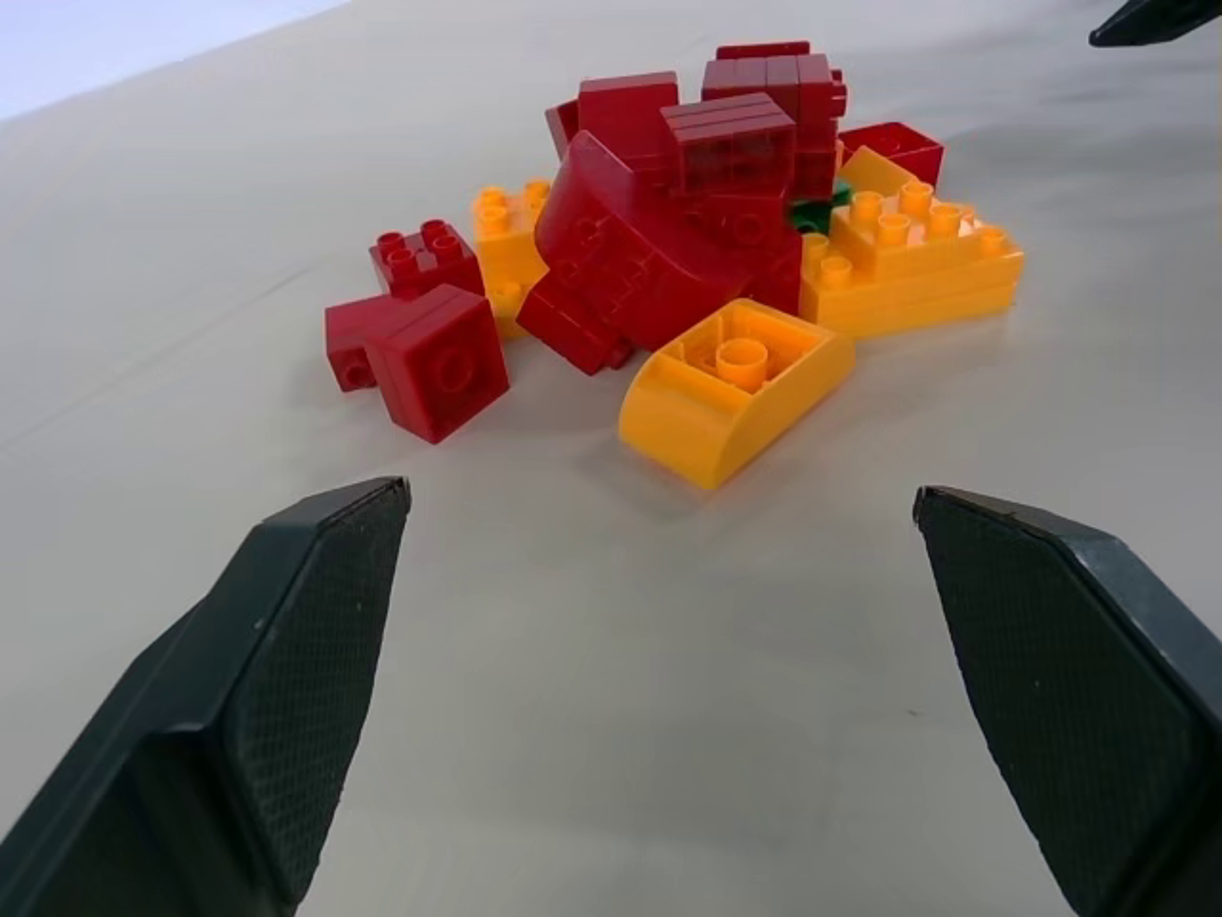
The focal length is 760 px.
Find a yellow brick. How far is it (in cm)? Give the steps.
Pixel: (510, 266)
Opposite edges: (510, 195), (510, 337)
Size in pixels = 337 - 195 = 142 px
True size ≈ 4.6 cm
Depth = focal length * true size / size in pixels = 760 * 4.6 / 142 = 24.6 cm
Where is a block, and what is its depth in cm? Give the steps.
Pixel: (736, 381)
Opposite edges: (646, 455), (803, 321)
Size in pixels = sqrt((803 - 646)^2 + (455 - 321)^2) = 206 px
True size ≈ 5.1 cm
Depth = focal length * true size / size in pixels = 760 * 5.1 / 206 = 18.8 cm
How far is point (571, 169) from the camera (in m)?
0.19
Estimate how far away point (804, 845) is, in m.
0.12
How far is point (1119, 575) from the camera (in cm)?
6.8
